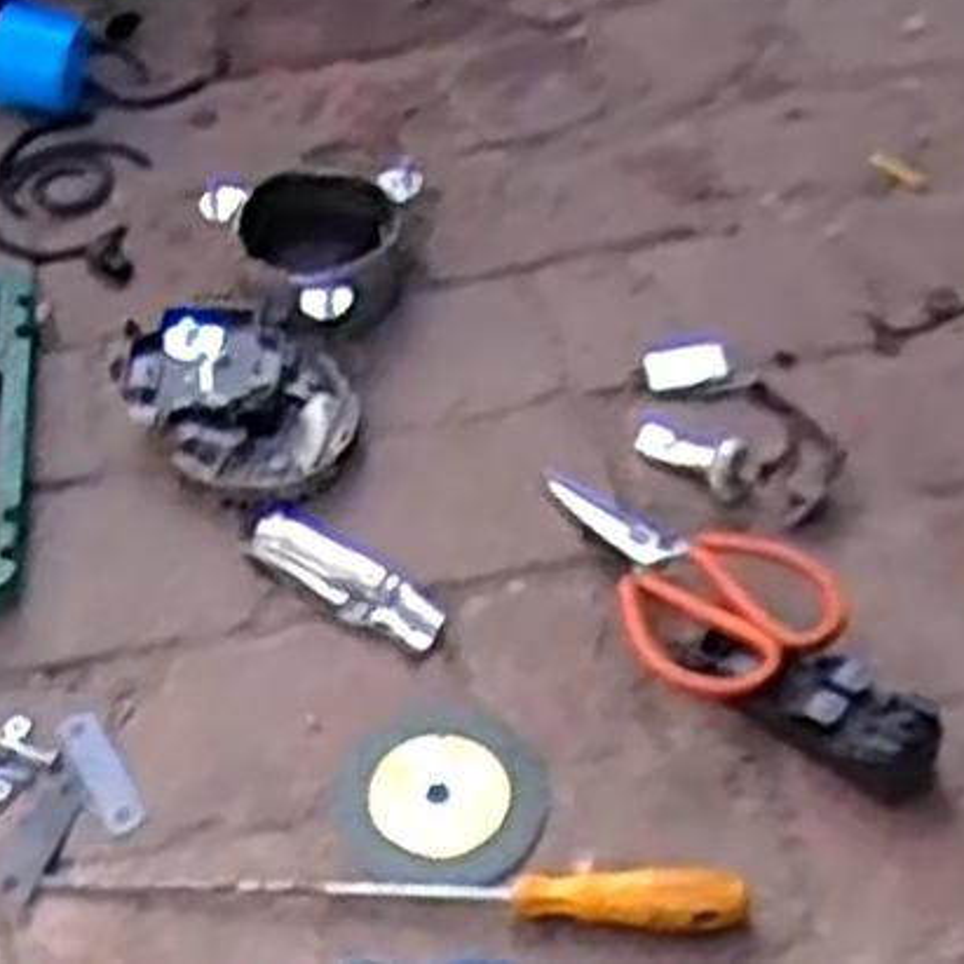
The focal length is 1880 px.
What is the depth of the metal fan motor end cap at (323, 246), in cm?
116.1
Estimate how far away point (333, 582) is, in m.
1.002
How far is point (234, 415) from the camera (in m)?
1.062
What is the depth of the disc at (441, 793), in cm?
93.3
